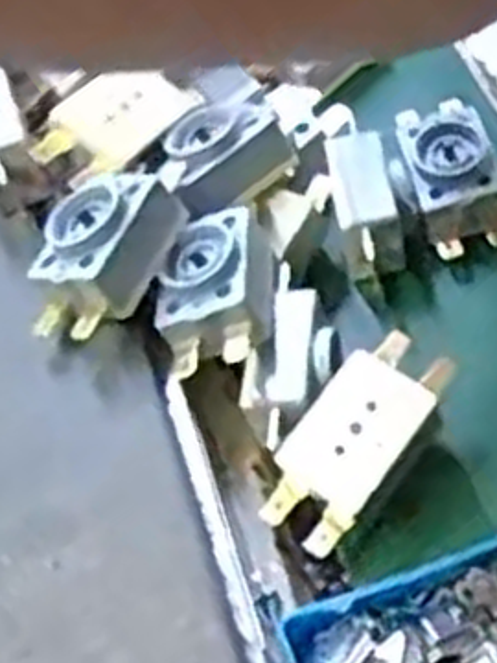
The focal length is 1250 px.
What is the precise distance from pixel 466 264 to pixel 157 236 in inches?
3.66

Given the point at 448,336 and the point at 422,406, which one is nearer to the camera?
the point at 422,406

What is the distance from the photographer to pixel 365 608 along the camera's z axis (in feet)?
0.976

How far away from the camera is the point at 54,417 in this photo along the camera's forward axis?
0.332 m

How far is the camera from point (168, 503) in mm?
315

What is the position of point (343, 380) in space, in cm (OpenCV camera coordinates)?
(2.5, 1.3, 33.1)

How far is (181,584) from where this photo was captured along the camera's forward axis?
0.990 feet

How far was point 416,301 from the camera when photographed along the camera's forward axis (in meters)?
0.371

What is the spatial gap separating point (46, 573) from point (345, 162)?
13.9 cm

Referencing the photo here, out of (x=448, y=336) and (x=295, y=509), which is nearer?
(x=295, y=509)

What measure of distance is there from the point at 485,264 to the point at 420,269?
20mm

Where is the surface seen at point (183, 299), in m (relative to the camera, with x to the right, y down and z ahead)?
(-0.017, -0.009, 0.337)

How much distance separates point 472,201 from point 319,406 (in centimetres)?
8.2

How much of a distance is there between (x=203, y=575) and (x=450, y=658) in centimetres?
6.0

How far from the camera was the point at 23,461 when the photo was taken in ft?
1.073

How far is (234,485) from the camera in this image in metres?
0.345

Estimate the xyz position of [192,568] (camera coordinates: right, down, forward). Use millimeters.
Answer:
(-13, 55, 304)

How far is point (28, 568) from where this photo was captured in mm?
311

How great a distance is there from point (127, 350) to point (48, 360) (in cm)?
2.1

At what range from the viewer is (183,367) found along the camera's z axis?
335mm
